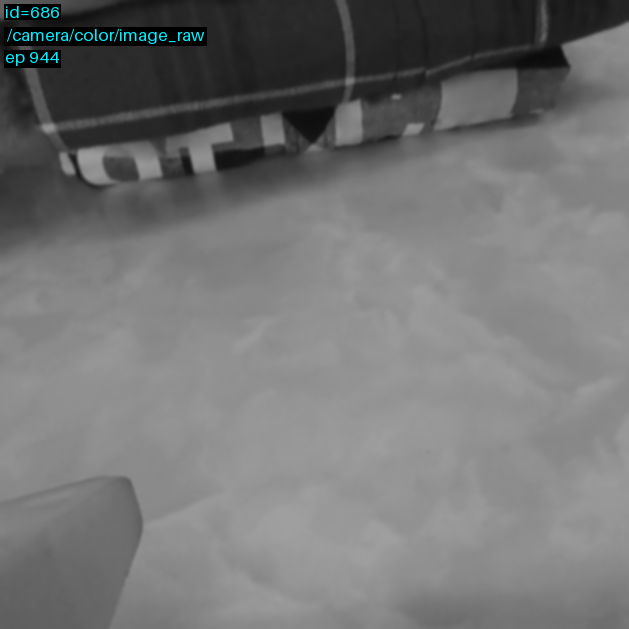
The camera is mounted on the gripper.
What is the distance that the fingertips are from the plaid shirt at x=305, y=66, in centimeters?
16.5 centimetres
